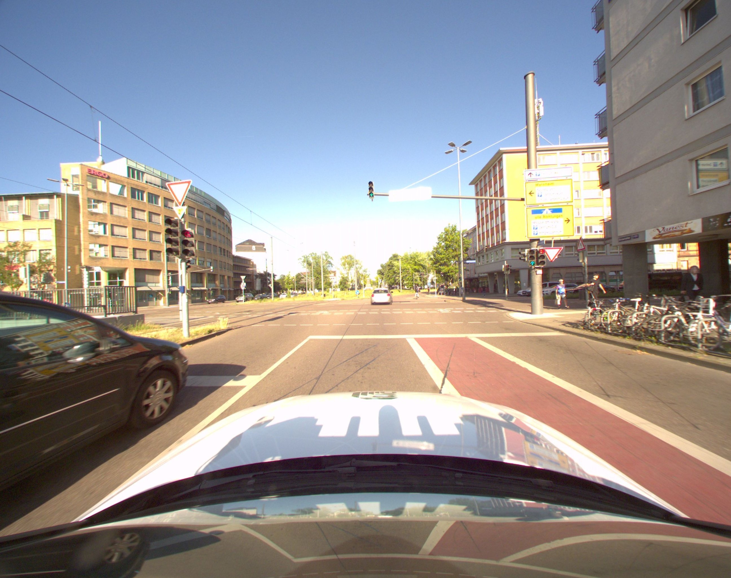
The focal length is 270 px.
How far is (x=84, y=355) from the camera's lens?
245 centimetres

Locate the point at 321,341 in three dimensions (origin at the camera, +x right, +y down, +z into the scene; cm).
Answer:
(-140, 152, 776)

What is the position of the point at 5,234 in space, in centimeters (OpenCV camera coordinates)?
(-6196, -878, 4639)

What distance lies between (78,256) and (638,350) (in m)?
73.7

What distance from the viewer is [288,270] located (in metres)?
53.4

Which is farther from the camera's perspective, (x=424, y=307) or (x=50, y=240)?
(x=50, y=240)

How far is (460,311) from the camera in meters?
15.8

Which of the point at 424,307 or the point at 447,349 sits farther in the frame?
the point at 424,307

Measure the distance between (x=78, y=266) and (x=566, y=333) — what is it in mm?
72132

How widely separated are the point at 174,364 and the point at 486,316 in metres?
12.4

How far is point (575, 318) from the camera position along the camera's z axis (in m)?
10.8

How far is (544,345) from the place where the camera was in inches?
270

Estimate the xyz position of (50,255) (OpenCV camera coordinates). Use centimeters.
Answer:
(-5159, -500, 4403)

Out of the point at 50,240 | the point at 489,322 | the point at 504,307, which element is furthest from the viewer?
the point at 50,240

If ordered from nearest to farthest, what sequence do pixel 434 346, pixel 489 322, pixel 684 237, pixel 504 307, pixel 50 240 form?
1. pixel 434 346
2. pixel 489 322
3. pixel 684 237
4. pixel 504 307
5. pixel 50 240

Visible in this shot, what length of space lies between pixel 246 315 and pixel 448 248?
47590 millimetres

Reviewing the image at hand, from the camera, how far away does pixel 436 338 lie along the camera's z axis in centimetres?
803

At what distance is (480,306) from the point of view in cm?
1868

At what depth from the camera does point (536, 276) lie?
4682cm

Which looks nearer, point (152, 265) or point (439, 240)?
point (152, 265)

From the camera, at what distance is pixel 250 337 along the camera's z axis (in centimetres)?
861

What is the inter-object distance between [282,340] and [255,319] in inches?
271

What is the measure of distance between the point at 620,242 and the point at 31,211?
7952 centimetres
